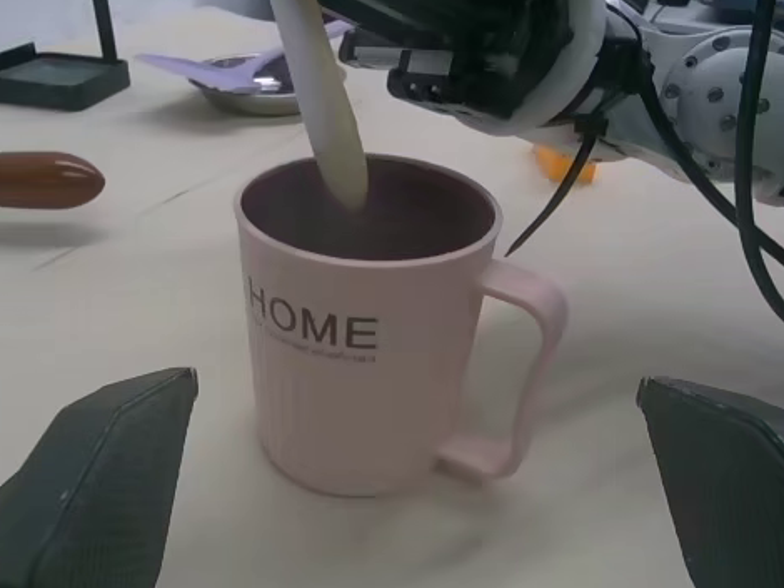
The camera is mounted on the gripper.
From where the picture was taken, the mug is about 18 cm away.
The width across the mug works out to 10 cm.
